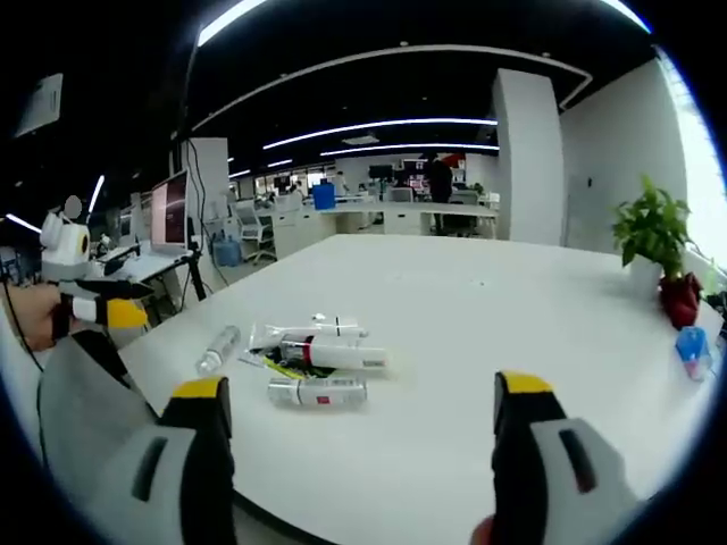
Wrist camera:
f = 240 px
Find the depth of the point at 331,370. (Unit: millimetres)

323 millimetres or so.

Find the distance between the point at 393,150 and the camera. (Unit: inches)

Its depth is about 199.5 inches.

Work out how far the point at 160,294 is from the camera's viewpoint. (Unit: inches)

The camera is 70.8 inches from the point at 160,294.

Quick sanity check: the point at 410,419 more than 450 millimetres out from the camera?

no

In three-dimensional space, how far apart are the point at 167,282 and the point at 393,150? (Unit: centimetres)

Straight line: 516.8 centimetres.

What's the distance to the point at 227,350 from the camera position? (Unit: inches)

The depth is 13.7 inches.

